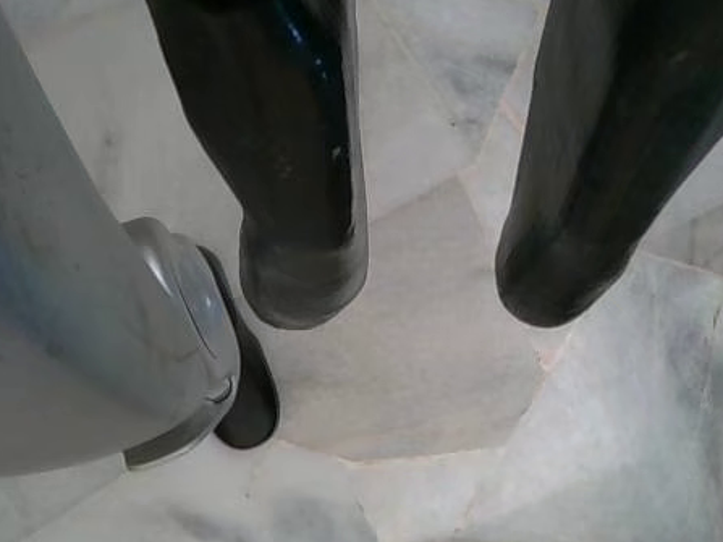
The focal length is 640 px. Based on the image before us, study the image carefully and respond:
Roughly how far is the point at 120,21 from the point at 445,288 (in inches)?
15.90

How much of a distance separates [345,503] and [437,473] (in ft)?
0.301

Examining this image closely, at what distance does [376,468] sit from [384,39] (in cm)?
42.4

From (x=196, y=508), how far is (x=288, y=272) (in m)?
0.548

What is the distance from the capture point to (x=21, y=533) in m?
0.553

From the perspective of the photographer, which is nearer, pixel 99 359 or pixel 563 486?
pixel 99 359

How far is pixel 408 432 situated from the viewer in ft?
1.972

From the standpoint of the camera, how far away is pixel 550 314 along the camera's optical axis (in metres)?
0.097

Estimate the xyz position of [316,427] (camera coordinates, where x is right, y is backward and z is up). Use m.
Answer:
(-0.042, -0.591, -0.147)

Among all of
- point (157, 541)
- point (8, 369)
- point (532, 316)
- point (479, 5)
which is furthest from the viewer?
point (479, 5)

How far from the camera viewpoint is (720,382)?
2.125 ft

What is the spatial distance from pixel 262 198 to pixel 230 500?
56.0 centimetres

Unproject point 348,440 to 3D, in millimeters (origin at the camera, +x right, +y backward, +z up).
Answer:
(-12, -593, -160)

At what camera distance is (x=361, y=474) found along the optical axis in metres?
0.590

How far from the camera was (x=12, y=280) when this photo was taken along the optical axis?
0.139m

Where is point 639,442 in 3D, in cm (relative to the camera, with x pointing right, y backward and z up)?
(28.0, -62.6, -17.3)

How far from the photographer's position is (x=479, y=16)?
0.674 m

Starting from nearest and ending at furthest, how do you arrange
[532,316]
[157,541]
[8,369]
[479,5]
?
[532,316]
[8,369]
[157,541]
[479,5]

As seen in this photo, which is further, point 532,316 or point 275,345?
point 275,345

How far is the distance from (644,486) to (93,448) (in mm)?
587

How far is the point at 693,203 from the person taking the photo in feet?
2.225

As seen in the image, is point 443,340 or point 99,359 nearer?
point 99,359

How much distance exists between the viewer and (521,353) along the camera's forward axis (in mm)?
626
